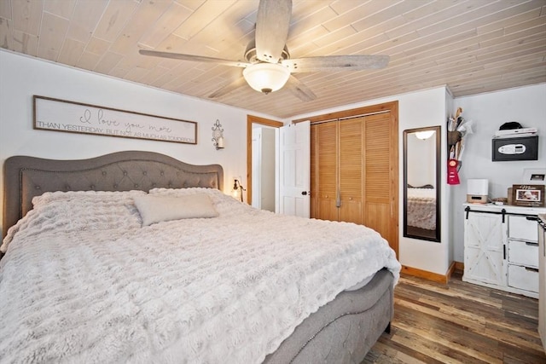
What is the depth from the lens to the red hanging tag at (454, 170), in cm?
299.2
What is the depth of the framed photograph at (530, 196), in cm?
275.4
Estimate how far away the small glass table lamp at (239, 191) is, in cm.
374.2
